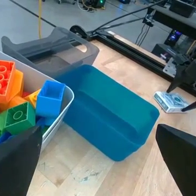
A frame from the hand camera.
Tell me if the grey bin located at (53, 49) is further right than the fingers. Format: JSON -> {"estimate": false}
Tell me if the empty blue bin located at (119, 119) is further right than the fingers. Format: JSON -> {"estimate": true}
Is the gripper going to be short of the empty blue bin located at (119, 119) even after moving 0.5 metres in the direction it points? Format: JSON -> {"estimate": false}
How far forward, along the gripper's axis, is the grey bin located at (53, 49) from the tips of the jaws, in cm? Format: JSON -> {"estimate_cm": 41.2}
